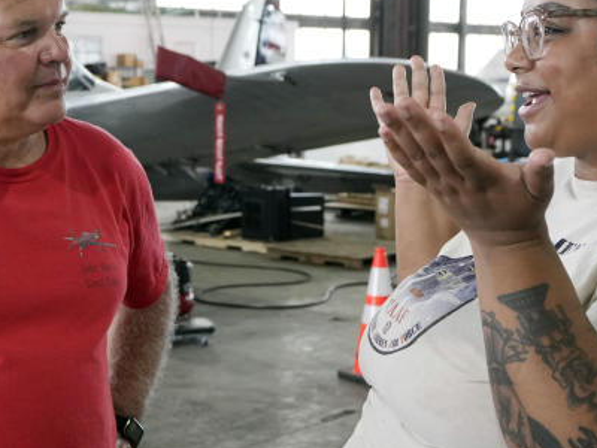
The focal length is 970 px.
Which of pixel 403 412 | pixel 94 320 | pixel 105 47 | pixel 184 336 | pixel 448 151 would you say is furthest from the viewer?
pixel 105 47

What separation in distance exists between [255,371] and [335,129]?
3.24m

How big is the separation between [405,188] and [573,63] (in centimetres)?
38

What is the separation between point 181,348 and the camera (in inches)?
205

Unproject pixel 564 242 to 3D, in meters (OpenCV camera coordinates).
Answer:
(0.31, 0.02, 1.18)

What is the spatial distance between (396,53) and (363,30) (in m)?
16.4

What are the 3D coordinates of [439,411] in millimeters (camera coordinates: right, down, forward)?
(152, 204, 1074)

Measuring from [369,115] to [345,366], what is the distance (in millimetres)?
3111

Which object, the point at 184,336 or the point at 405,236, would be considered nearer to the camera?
the point at 405,236

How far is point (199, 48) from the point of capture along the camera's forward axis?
21.4 m

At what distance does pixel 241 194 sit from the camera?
894 centimetres

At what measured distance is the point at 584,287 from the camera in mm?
1065

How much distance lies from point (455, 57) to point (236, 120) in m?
21.9

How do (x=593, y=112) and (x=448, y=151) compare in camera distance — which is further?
(x=593, y=112)

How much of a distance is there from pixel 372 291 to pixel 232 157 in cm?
345

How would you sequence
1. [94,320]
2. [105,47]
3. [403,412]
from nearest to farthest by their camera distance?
[403,412]
[94,320]
[105,47]

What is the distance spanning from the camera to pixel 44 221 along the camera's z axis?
1.33m

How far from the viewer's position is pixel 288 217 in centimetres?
856

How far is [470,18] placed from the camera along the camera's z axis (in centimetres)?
2880

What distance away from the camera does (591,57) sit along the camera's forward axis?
1.12 metres

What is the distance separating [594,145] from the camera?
3.80 ft

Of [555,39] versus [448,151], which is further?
[555,39]

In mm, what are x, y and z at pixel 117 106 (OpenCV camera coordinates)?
(-1325, -855, 7009)
